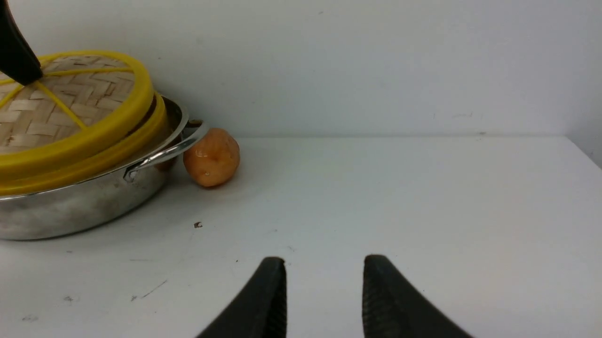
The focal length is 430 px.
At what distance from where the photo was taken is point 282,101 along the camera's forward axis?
0.600m

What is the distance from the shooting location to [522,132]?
0.590m

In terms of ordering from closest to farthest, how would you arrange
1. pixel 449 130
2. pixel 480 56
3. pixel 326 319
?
pixel 326 319
pixel 480 56
pixel 449 130

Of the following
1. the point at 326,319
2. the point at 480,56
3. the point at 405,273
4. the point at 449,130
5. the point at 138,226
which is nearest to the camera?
the point at 326,319

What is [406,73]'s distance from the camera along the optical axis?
0.558 m

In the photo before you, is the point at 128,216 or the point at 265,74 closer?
the point at 128,216

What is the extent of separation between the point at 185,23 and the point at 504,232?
0.449m

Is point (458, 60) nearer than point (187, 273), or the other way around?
point (187, 273)

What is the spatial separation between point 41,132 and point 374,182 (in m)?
0.347

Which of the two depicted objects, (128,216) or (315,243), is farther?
(128,216)

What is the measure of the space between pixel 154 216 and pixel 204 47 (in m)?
0.240

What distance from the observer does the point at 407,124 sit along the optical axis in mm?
600

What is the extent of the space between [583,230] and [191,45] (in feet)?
1.637

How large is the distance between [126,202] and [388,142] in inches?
13.35

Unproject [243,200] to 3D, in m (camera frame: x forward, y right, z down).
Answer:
(0.479, -0.074, 0.027)

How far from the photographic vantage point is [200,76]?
591mm

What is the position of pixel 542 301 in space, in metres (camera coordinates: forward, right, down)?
(0.334, 0.180, 0.097)

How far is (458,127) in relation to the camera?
1.953 ft

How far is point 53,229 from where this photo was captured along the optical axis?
41.5 centimetres

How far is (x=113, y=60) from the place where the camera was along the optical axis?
1.622 feet

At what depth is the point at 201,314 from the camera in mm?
338

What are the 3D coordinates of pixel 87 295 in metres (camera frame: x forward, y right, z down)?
(0.362, -0.188, 0.101)

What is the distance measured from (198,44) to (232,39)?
0.047 metres
